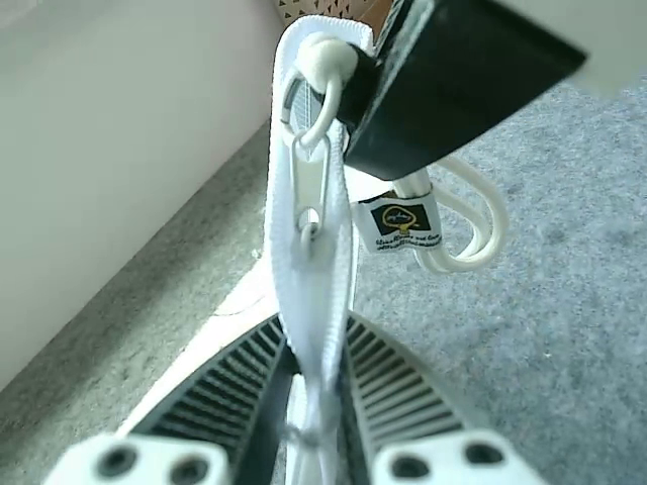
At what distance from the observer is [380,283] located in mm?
333

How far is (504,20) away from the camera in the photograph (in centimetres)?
7.2

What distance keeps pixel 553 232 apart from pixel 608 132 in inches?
4.10

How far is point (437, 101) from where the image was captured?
93 millimetres

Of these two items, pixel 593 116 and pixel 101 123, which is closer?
pixel 593 116

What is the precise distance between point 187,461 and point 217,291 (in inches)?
12.62

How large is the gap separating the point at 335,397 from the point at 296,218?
4.6 cm

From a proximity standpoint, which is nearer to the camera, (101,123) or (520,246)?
(520,246)

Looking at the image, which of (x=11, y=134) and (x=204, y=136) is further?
(x=204, y=136)

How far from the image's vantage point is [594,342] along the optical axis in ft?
0.81

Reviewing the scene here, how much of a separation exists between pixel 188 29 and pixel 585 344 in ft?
1.58

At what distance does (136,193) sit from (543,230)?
40.1cm

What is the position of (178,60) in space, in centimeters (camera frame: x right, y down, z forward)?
(-16.1, -19.9, 50.0)

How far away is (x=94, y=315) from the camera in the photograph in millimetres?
439

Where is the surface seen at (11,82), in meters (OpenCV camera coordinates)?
(-0.272, -0.138, 0.394)

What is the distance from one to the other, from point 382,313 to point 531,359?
3.85 inches

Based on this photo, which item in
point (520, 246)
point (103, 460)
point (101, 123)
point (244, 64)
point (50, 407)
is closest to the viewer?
point (103, 460)

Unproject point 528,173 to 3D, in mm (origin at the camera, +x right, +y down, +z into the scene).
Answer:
(151, -52, 342)

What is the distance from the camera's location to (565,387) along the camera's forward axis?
0.24 m

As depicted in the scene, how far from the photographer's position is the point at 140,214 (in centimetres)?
50.3

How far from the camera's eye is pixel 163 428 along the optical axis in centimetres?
8.5

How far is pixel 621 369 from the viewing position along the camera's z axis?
9.16 inches

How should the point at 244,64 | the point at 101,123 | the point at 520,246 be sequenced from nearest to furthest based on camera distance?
the point at 520,246, the point at 101,123, the point at 244,64
